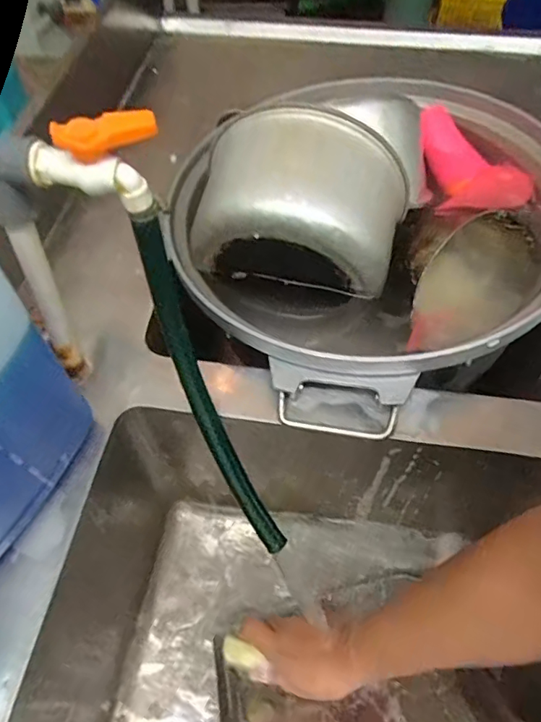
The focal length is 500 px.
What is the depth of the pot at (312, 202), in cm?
52.8
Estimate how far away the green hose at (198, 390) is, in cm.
44.2
